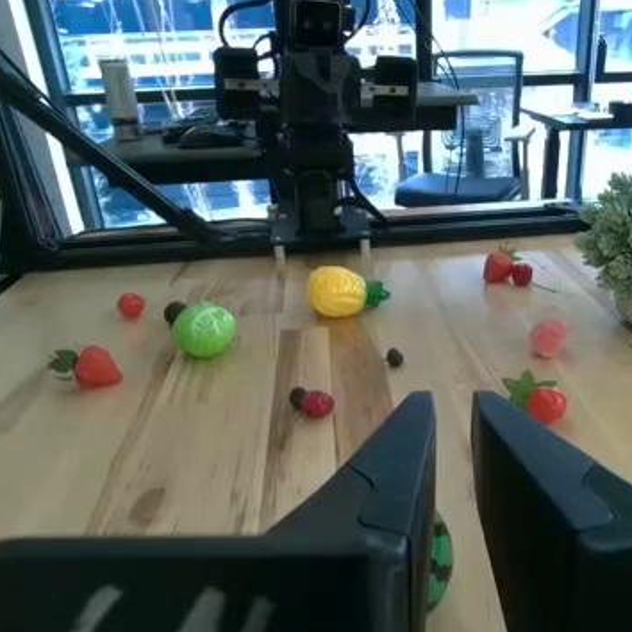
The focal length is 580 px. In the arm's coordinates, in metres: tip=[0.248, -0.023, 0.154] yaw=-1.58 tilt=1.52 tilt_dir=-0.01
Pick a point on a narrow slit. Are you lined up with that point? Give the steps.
Narrow slit: pixel (452, 413)
Going straight down, the gripper lands: below the image
Offset right in the image ≈ 0.024 m
Offset up in the image ≈ 0.258 m
Image right, in the arm's axes = (cos(yaw), sin(yaw)) = (cos(-1.58), sin(-1.58)) = (-0.009, -1.000)
Image up, in the arm's axes = (-sin(yaw), cos(yaw)) = (1.000, -0.009)
Move = offset right × image right + offset up × image up = 0.024 × (-0.009, -1.000) + 0.258 × (1.000, -0.009) = (0.258, -0.026) m
New position = tip + move = (0.248, -0.023) + (0.258, -0.026) = (0.506, -0.049) m
Distance to move = √(0.258² + (-0.026)²) = 0.259 m
Lined up (within 0.02 m)? 0.259 ≥ 0.02, so no
